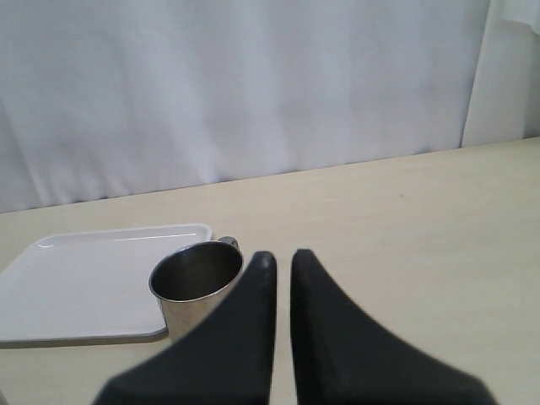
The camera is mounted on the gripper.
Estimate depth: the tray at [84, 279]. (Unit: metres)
Depth: 0.519 metres.
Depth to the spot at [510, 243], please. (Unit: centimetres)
Maybe 46.9 centimetres.
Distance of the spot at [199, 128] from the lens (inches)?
Roughly 27.0 inches.
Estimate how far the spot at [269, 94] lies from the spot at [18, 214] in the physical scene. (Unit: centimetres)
Best guess: 48.1 centimetres.
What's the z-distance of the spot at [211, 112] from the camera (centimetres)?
About 67.4 centimetres.
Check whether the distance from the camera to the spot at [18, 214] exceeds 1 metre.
no
